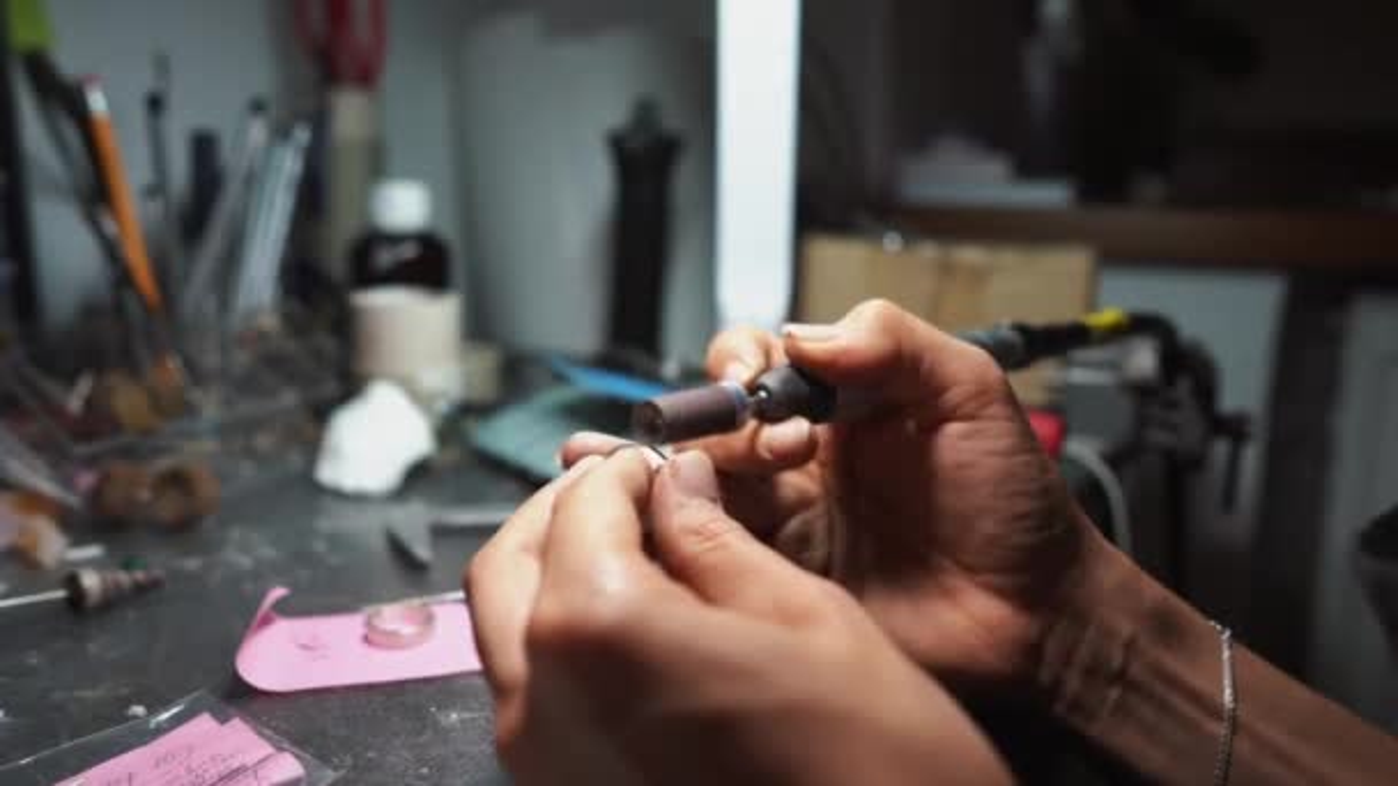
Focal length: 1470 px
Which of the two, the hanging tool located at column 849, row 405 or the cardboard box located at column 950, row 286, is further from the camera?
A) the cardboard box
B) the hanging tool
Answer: A
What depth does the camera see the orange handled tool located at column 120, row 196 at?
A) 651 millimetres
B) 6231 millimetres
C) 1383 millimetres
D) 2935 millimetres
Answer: A
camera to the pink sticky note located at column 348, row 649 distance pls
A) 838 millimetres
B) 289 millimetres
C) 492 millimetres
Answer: C
